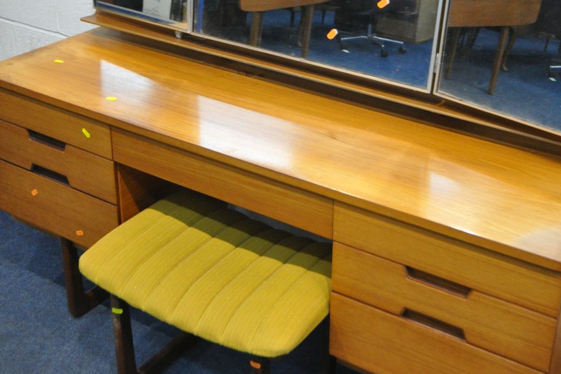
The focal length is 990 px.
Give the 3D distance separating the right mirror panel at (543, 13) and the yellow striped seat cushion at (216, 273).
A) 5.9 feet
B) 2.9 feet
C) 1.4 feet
B

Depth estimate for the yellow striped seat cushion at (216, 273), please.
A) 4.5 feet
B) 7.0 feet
B

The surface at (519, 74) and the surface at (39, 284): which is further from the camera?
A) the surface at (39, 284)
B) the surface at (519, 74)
A

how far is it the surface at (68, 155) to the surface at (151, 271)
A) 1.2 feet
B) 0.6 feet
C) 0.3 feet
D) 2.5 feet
A

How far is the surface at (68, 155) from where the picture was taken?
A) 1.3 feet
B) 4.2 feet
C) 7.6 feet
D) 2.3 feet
C

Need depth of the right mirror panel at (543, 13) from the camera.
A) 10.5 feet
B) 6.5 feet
B

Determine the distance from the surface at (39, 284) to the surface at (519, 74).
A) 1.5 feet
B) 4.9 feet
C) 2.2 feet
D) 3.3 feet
B

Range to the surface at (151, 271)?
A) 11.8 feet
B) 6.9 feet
B

